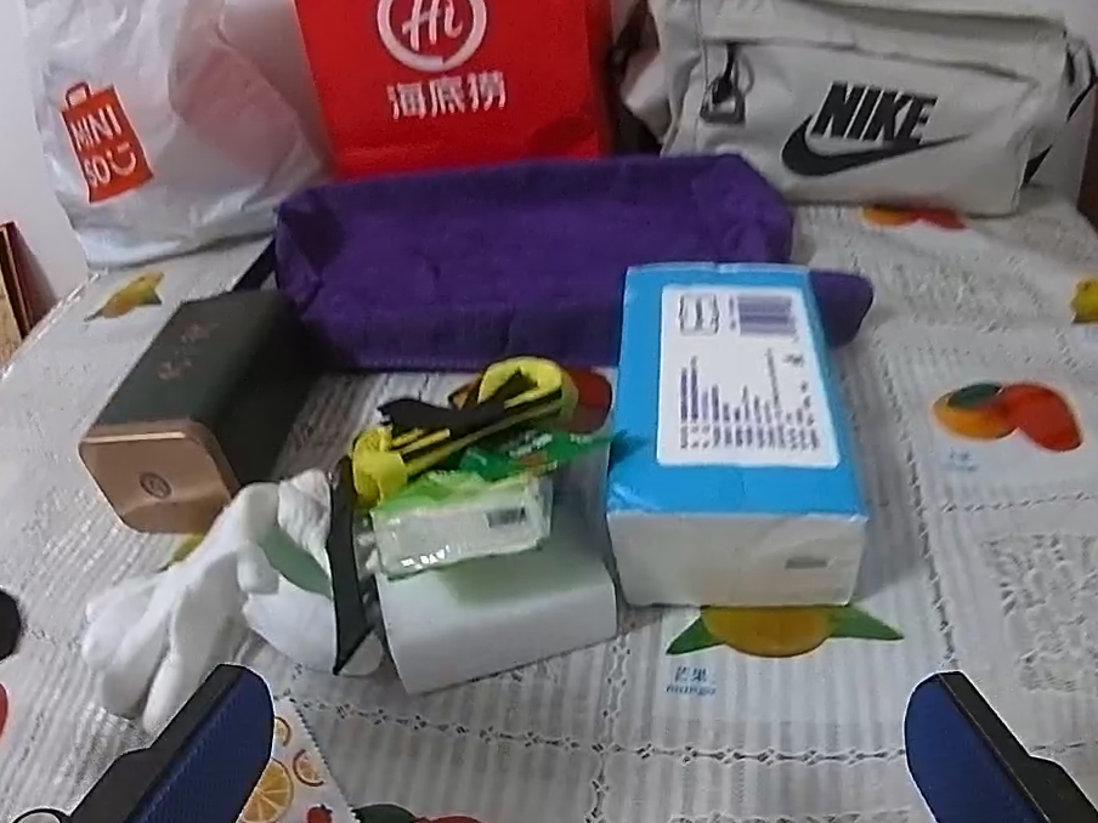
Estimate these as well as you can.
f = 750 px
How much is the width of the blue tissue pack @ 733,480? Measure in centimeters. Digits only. 8.4
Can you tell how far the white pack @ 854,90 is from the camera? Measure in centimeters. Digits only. 46.3
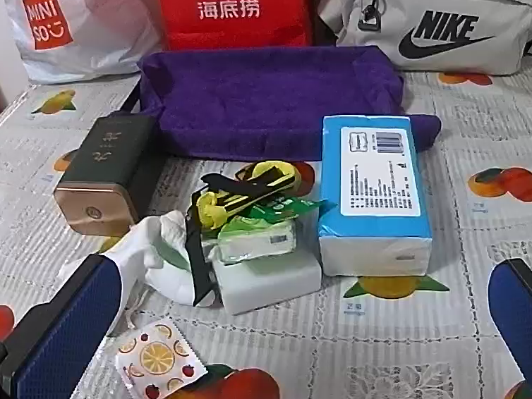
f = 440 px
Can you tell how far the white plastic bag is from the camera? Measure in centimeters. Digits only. 56.1
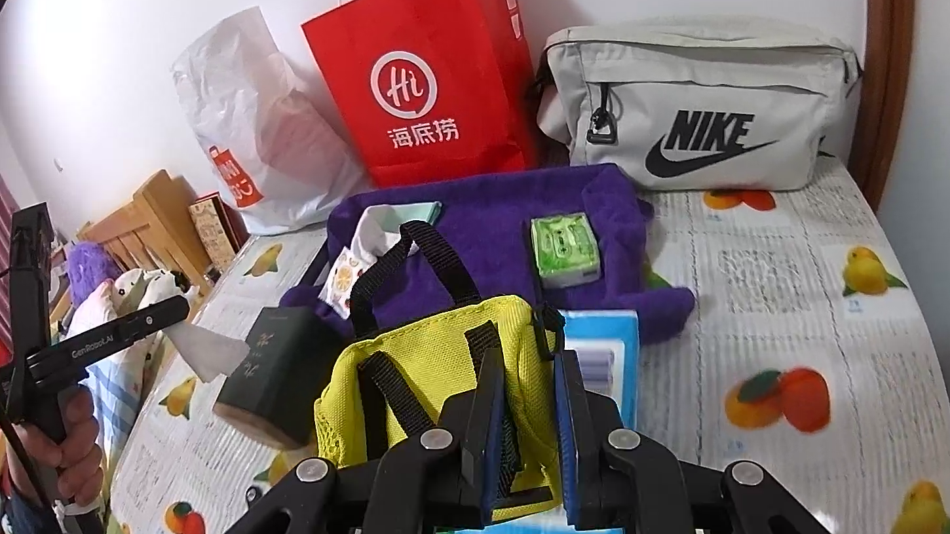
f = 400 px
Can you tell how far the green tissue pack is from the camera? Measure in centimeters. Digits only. 36.0
